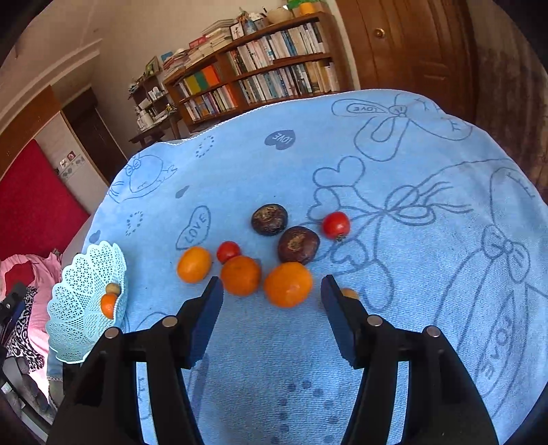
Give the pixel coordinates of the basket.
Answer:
(74,329)

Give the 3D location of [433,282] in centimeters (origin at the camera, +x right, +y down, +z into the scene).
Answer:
(14.0, 4.9, 13.8)

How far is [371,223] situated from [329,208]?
52 mm

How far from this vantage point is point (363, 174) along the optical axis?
249 mm

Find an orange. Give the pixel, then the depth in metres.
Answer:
(288, 284), 0.162 metres

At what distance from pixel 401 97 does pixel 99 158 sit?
231.59 inches

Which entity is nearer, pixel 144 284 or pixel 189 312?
pixel 189 312

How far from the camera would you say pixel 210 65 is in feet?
4.218

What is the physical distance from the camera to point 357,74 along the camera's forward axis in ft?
3.289

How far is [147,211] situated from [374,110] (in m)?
0.510

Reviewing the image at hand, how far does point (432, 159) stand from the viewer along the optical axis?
222mm

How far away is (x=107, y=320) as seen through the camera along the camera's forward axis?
218 mm

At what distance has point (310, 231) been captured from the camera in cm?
19.8

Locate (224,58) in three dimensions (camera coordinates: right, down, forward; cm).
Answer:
(-33.9, -121.0, 113.7)

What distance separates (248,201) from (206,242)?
3.15 inches

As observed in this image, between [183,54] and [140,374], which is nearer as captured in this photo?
[140,374]

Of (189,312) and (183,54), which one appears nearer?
(189,312)

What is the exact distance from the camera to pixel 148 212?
374 mm

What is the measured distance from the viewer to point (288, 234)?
0.203 m
